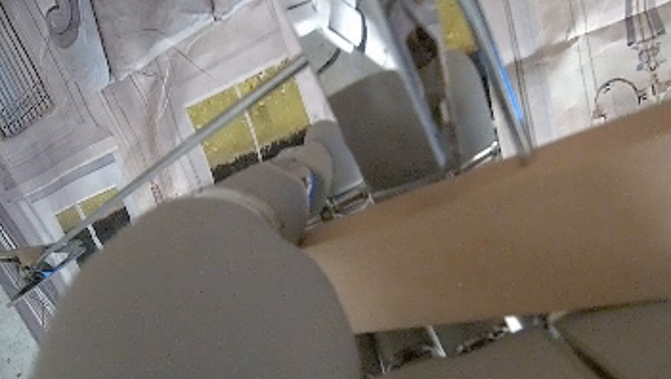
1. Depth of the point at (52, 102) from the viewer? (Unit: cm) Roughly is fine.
65 centimeters
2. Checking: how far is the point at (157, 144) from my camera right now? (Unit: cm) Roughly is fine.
58 centimeters
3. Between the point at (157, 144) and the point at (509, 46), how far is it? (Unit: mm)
439 millimeters
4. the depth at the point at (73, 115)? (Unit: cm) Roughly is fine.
64 centimeters
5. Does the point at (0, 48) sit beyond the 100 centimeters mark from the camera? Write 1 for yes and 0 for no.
0
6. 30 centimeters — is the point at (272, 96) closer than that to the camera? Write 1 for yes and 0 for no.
0
